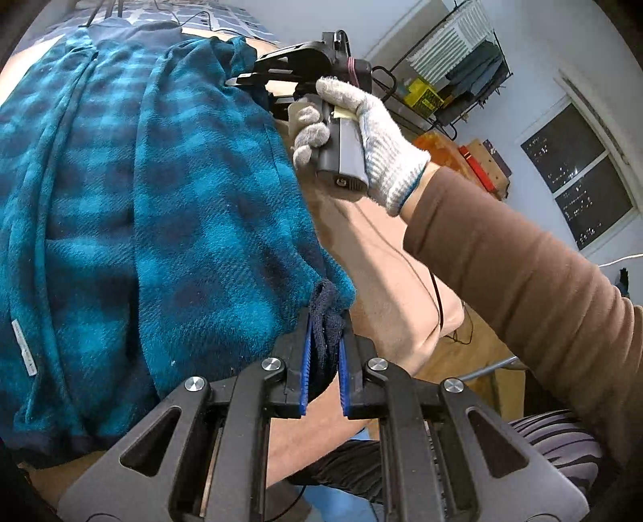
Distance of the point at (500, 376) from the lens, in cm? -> 108.6 cm
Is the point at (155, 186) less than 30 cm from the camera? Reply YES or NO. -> YES
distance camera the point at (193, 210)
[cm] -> 14.9 cm
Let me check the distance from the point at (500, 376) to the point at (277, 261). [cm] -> 165.3 cm
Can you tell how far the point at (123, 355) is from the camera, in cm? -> 9.5 cm
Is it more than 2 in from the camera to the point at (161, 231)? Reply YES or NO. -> YES
